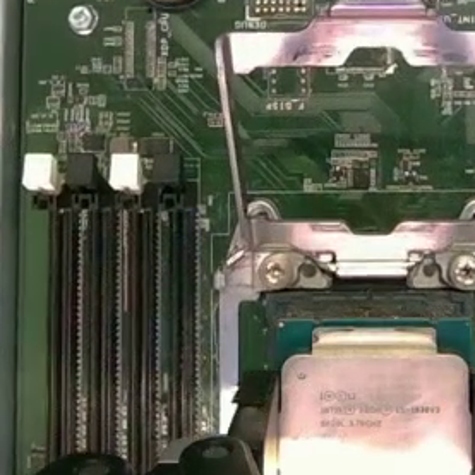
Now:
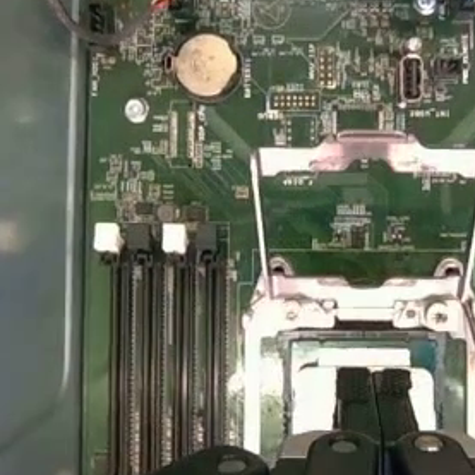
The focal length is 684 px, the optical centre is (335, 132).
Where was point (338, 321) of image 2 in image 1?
[338, 279]
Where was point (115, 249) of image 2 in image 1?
[51, 187]
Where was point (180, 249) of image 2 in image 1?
[133, 186]
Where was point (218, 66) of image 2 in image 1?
out of view
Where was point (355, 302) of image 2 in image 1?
[359, 254]
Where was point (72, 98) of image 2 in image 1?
[1, 3]
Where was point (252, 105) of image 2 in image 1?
[228, 12]
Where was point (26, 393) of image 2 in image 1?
out of view
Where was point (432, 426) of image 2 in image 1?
[460, 412]
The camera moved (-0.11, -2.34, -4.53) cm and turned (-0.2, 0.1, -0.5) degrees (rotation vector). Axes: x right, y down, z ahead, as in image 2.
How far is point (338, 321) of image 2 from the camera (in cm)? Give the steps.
Match in image 1: (338, 279)
Lens distortion: small
Without the rotation = (338, 279) rotated by (0.2, -0.1, 0.5) degrees = (336, 277)
Disparity in y = 277 - 321 = -44 px
Pixels from centre = 277 - 132 = 145 px
Depth = (focal length * move down - pixels from centre * move ahead) / disparity = (684 * (-2.34) - 145 * (-4.53)) / (-44) = (-1600.56 - (-656.85)) / (-44) = -943.71 / (-44) = 21.4 cm
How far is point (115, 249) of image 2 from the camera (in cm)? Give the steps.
Match in image 1: (51, 187)
Lens distortion: small
Without the rotation = (51, 187) rotated by (0.2, -0.1, 0.5) degrees = (49, 182)
Disparity in y = 182 - 249 = -67 px
Pixels from centre = 182 - 132 = 50 px
Depth = (focal length * move down - pixels from centre * move ahead) / disparity = (684 * (-2.34) - 50 * (-4.53)) / (-67) = (-1600.56 - (-226.5)) / (-67) = -1374.06 / (-67) = 20.5 cm
